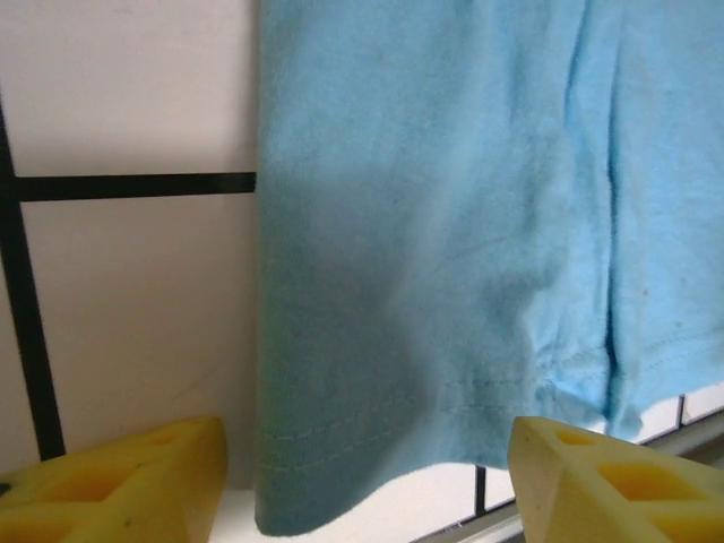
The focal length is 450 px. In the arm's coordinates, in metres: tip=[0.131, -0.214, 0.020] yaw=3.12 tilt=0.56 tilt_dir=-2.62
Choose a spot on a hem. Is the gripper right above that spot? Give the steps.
Hem: pixel (339, 439)
Where the gripper would land: (359, 430)
Error right in the picture ≈ -0.005 m
Error up in the picture ≈ -0.001 m
Picture right, in the arm's axes = (cos(yaw), sin(yaw)) = (cos(3.12), sin(3.12)) = (-1.000, 0.022)
Picture up, in the arm's axes = (-sin(yaw), cos(yaw)) = (-0.022, -1.000)
Move = error right × picture right + error up × picture up = -0.005 × (-1.000, 0.022) + (-0.001) × (-0.022, -1.000) = (0.005, 0.001) m
Goal = tip + move = (0.131, -0.214) + (0.005, 0.001) = (0.136, -0.213) m
Distance to move = √(0.005² + 0.001²) = 0.005 m
Lined up (within 0.02 m)? 0.005 < 0.02, so yes
